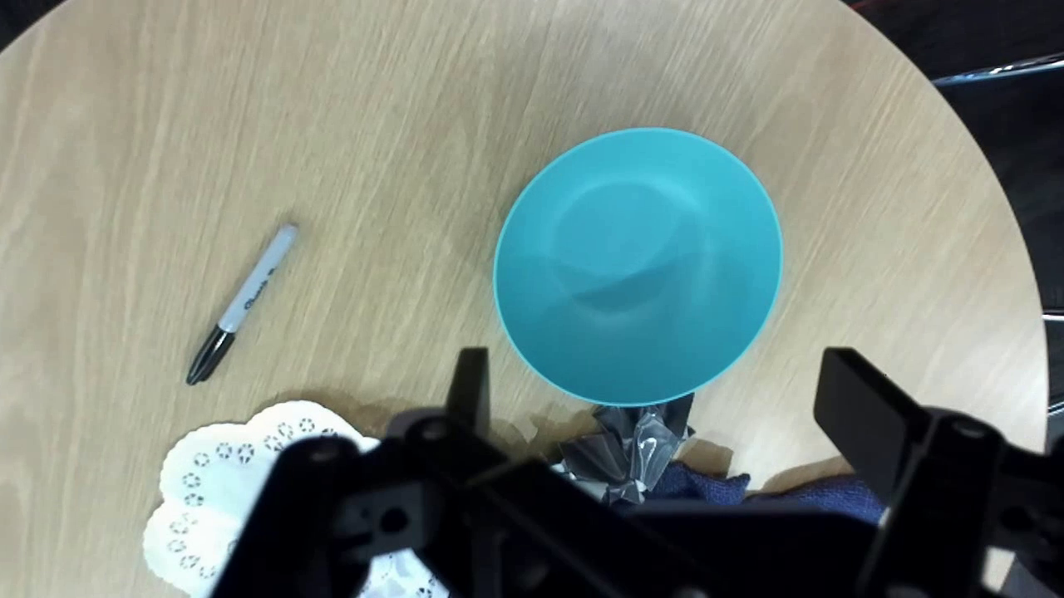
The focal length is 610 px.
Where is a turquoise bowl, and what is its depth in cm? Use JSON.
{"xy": [639, 266], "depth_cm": 43.4}
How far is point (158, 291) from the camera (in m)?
0.387
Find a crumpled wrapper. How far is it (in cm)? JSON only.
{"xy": [632, 448], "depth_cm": 45.3}
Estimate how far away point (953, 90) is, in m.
1.221
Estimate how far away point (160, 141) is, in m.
0.358
